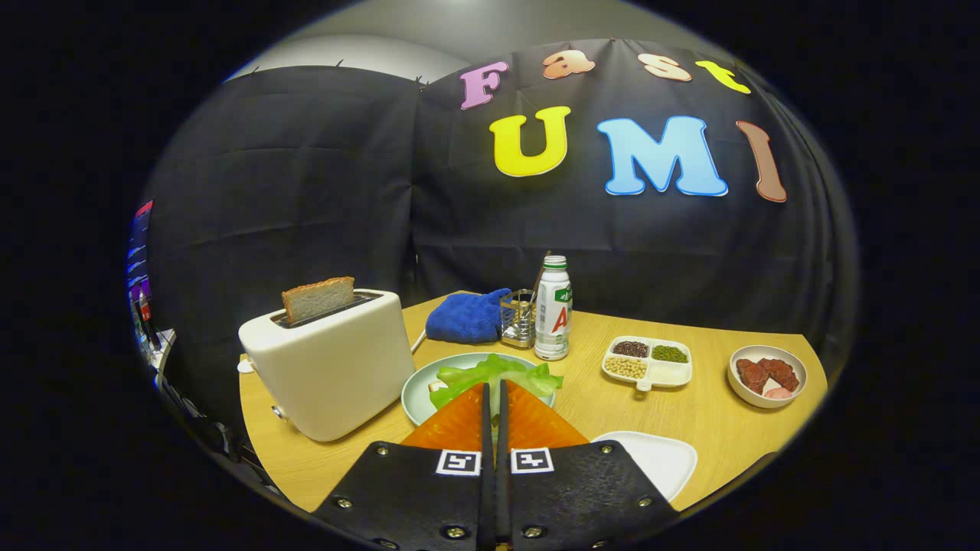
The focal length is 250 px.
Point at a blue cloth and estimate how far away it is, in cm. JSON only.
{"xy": [464, 320], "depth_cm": 52.1}
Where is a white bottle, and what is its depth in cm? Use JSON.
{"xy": [553, 314], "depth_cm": 42.6}
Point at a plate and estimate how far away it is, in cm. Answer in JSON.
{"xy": [416, 404], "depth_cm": 29.1}
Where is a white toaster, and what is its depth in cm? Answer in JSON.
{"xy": [331, 360], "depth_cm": 22.0}
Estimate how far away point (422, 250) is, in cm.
111.4
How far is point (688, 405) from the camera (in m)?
0.231
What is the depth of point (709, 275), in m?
0.502
